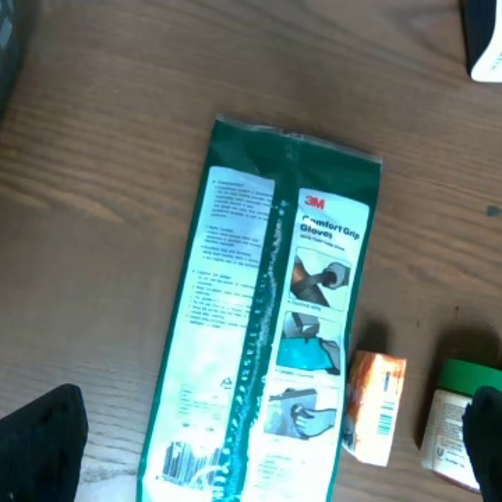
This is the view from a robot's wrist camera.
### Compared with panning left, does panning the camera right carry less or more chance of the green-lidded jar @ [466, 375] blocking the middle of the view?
More.

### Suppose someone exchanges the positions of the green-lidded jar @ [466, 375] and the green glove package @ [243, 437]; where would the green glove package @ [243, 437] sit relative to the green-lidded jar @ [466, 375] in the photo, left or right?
Right.

